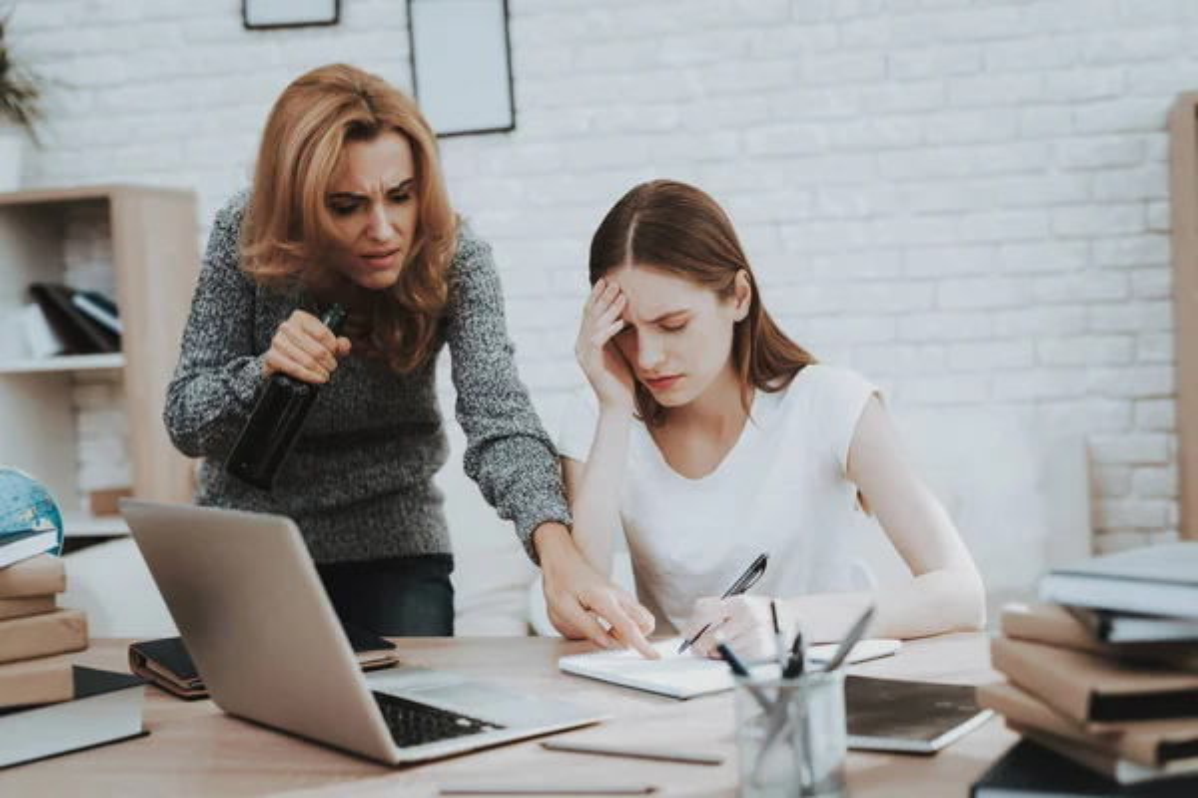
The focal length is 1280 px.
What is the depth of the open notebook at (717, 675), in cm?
124.7
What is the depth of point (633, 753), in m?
0.981
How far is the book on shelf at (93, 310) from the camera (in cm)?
320.5
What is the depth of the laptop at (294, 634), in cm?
104.9
